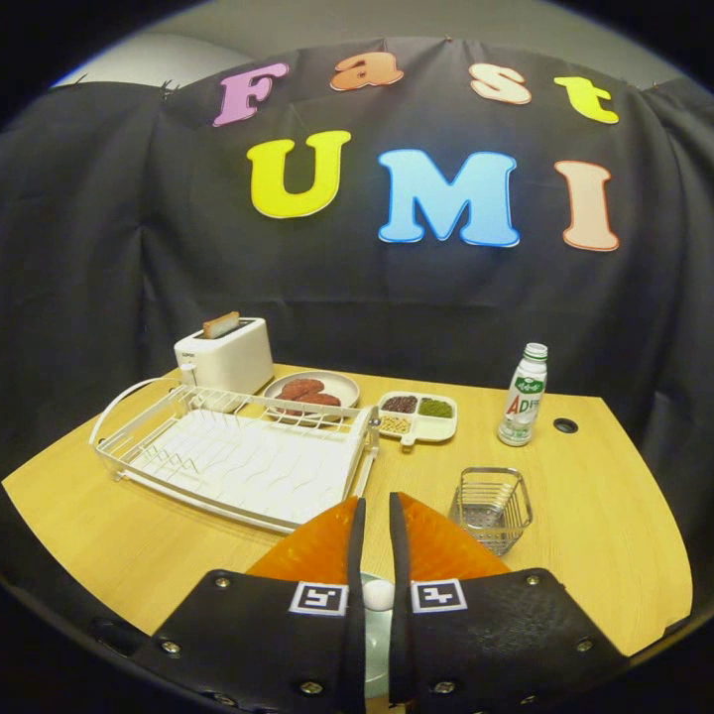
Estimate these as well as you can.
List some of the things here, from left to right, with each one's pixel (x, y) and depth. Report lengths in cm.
white dish rack: [236, 456], 46.0 cm
white toaster: [239, 360], 60.0 cm
colorful foam letter: [269, 195], 72.2 cm
white plate: [344, 389], 69.3 cm
divided food tray: [410, 427], 55.3 cm
colorful foam letter: [481, 183], 63.2 cm
metal wire basket: [492, 505], 35.0 cm
white bottle: [528, 383], 46.7 cm
colorful foam letter: [589, 229], 61.8 cm

